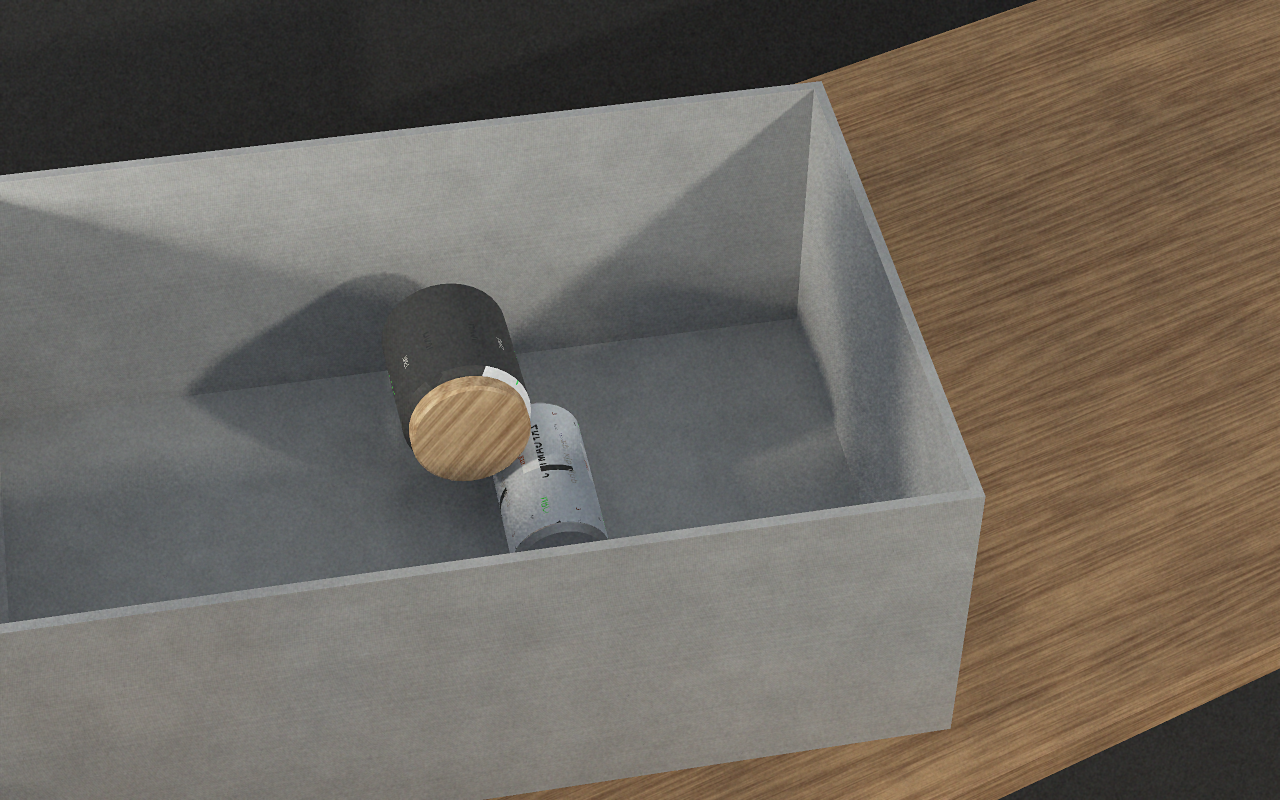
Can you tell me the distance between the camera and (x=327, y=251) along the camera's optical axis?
193.8cm

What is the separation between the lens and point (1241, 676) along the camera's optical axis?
6.113 feet

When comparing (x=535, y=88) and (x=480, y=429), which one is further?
(x=535, y=88)

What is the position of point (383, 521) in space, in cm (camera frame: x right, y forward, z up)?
(-17.7, 192.4, -8.4)

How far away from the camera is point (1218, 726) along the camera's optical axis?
2.92m

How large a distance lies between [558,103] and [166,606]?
1.12m

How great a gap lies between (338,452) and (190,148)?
55.3cm

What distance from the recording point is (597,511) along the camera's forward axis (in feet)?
6.12

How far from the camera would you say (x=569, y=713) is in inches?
67.61

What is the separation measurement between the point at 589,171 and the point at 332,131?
2.025 ft

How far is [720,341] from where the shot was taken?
2057 mm

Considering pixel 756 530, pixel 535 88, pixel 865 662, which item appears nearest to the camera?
pixel 756 530

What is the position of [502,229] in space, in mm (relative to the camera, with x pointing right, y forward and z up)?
(-96, 1956, 120)

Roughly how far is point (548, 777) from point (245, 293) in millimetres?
427

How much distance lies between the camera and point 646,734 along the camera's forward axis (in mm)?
1748

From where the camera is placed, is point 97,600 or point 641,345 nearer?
point 97,600

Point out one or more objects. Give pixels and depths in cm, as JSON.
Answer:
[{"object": "jar", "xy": [456, 382], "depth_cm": 182.9}]

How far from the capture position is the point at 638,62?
263.5 centimetres
